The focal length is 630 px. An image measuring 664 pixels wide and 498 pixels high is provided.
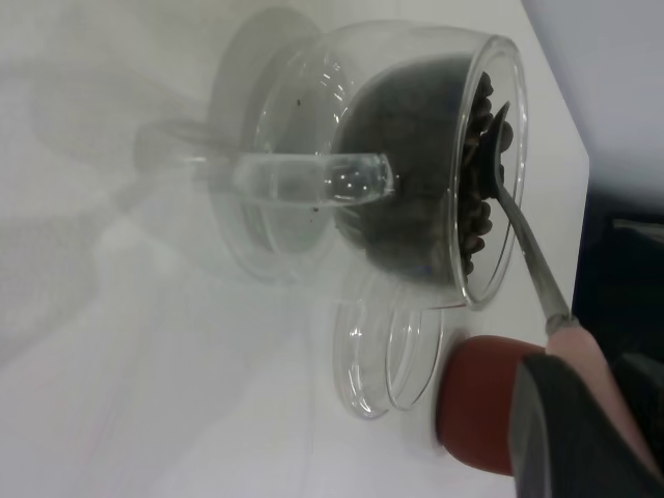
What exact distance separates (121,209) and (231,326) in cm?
6.7

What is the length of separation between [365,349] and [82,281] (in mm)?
185

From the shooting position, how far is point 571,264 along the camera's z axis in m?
0.962

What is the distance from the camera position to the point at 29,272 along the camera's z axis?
155mm

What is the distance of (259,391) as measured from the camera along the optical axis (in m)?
0.249

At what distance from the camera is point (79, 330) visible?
0.170 meters

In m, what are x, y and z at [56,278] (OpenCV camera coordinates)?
(-0.071, 0.006, 0.162)

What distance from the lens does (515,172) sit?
0.258 meters

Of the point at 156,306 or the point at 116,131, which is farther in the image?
the point at 156,306

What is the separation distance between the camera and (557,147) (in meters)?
0.777

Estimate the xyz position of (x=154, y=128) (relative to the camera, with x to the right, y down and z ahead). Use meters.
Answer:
(-0.054, -0.038, 0.187)

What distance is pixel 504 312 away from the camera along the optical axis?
59.7 centimetres

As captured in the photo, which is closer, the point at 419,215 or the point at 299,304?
the point at 419,215

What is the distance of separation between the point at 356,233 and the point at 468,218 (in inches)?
1.61

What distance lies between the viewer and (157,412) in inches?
7.89

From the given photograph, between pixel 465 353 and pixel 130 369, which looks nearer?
pixel 130 369

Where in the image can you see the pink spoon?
[525, 244]

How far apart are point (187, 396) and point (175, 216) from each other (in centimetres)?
6.1
